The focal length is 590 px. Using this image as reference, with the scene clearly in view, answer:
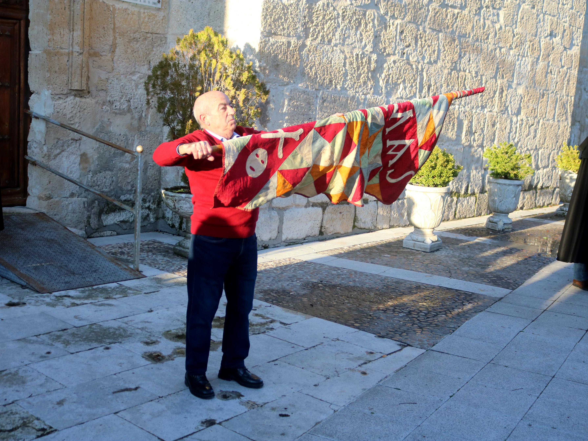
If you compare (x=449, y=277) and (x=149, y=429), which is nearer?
(x=149, y=429)

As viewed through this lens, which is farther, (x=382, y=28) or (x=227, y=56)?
(x=382, y=28)

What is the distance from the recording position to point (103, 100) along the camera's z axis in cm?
604

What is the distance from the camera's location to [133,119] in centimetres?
636

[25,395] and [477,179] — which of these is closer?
[25,395]

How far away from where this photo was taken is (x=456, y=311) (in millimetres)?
4688

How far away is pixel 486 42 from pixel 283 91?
4.74m

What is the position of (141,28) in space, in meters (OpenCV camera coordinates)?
(-1.61, -2.04, 6.21)

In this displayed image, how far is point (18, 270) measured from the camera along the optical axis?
452cm

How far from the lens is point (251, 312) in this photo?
4293 mm

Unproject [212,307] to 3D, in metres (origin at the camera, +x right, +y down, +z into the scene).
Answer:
(-0.40, 0.43, 2.87)

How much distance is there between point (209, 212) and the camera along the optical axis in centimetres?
279

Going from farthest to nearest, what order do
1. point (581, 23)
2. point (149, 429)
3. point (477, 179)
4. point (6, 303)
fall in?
1. point (581, 23)
2. point (477, 179)
3. point (6, 303)
4. point (149, 429)

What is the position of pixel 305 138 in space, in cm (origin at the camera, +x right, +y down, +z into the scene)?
(6, -43, 310)

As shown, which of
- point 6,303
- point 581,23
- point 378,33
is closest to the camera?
point 6,303

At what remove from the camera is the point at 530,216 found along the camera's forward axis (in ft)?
35.3

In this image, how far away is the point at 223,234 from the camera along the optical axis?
2.79m

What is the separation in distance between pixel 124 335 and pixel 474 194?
25.6 ft

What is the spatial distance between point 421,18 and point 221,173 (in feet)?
20.9

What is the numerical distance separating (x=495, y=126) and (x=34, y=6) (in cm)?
768

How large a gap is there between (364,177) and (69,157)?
142 inches

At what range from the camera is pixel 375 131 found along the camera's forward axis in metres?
3.45

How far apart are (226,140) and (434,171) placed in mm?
4669
